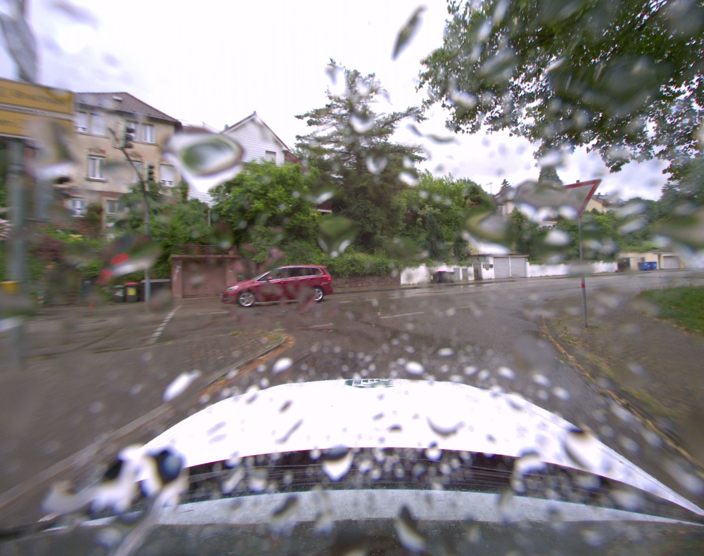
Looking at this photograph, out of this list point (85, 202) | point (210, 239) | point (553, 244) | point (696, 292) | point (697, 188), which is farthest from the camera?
point (697, 188)

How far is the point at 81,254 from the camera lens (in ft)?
62.8

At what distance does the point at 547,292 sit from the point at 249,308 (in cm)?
1290

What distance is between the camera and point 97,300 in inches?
641

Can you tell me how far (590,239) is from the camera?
36.2 metres

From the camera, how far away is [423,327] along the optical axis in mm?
7133

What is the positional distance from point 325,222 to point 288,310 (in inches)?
627

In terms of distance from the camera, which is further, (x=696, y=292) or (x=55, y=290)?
(x=55, y=290)

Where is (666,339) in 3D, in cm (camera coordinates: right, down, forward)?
(560, 108, 512)

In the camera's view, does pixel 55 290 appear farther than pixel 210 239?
No

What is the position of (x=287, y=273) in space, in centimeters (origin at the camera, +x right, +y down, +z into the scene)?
(-260, -19, 1229)

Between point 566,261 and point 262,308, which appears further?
point 566,261

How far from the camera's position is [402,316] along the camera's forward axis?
845 cm

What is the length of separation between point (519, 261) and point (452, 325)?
28.7m

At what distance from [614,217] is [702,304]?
2248 inches

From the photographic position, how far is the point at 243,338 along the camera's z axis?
622 cm

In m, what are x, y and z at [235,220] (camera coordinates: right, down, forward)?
(-8.40, -4.13, 21.84)

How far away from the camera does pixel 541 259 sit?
3259 cm

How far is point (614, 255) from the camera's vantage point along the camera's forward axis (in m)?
38.5

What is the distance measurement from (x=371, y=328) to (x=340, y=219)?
20.3 m

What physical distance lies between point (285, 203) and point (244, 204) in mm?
2801

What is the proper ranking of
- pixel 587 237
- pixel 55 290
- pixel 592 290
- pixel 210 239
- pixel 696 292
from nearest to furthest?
1. pixel 696 292
2. pixel 592 290
3. pixel 55 290
4. pixel 210 239
5. pixel 587 237

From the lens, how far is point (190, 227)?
1982cm
